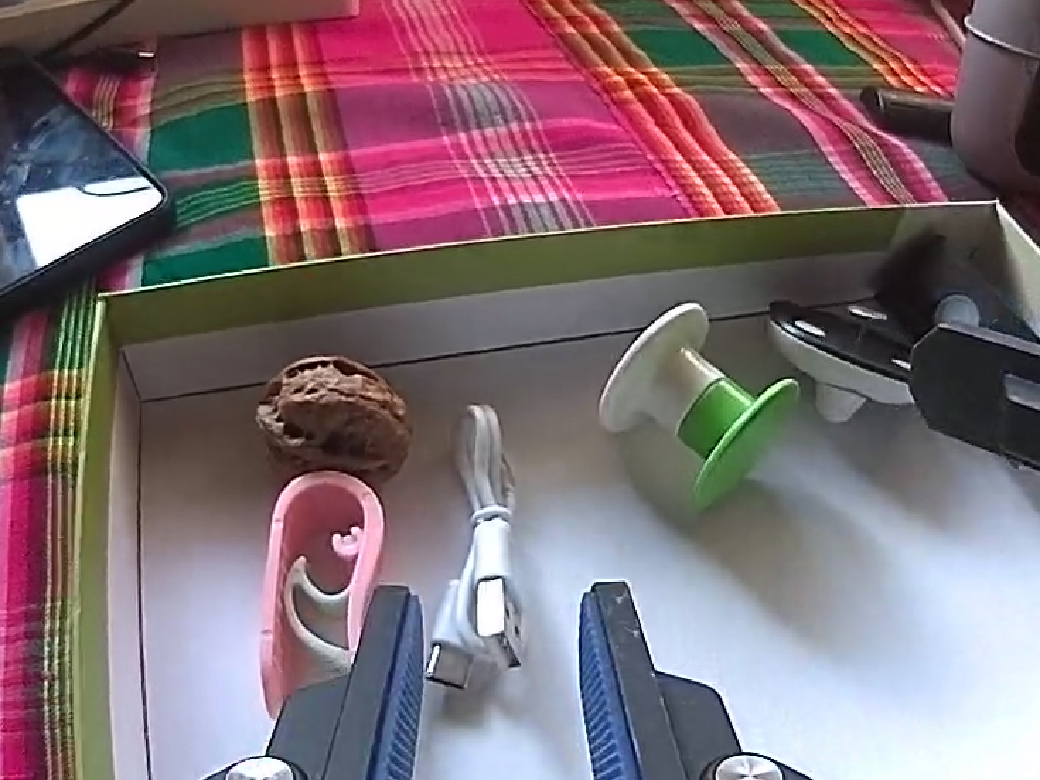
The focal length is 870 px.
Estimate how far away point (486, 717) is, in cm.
15.6
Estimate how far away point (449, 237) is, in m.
0.24
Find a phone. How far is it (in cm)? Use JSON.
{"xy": [14, 196], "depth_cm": 23.8}
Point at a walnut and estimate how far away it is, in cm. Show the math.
Location: (328, 414)
Edges: (256, 411), (410, 424)
Span in pixels = √((410 − 256)² + (424 − 411)²) = 155 px
Real span ≈ 3.2 cm
Distance from the camera = focal length × real span ÷ span in pixels = 870 × 3.2 ÷ 155 = 18.0 cm
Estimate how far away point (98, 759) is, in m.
0.12
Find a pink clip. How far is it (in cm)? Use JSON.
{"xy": [328, 523], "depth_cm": 16.6}
